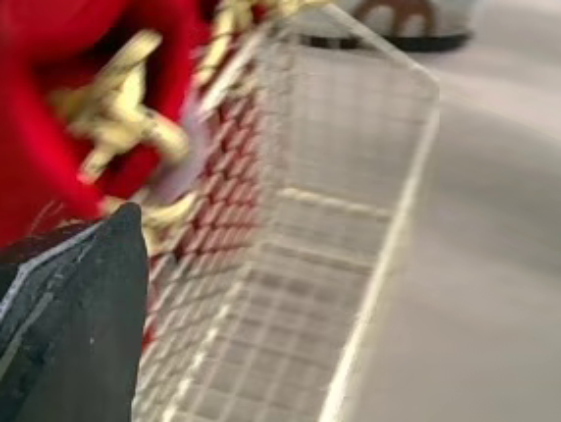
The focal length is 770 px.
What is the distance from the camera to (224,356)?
33.4 centimetres

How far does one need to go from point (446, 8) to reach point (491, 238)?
182mm

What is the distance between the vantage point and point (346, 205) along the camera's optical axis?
407 mm

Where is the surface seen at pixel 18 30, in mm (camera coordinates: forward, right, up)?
(169, -57, 39)

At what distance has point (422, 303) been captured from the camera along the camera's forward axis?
0.365 metres

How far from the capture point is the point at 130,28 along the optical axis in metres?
0.186

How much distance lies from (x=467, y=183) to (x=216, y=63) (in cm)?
21.3

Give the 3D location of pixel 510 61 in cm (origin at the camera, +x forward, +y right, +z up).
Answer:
(52.4, 16.0, 10.4)

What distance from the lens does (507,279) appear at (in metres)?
0.374

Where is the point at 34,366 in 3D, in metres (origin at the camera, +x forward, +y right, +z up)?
(0.066, -0.020, -0.013)

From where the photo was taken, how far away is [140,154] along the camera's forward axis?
0.191 metres

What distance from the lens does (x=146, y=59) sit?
194 millimetres

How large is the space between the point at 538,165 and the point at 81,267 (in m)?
0.398

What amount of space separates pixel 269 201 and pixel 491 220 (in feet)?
0.387

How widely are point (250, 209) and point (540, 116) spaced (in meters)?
0.223

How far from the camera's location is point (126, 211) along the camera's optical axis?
0.323 feet

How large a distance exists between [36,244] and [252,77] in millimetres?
210

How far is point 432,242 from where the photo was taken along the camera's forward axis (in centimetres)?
39.3
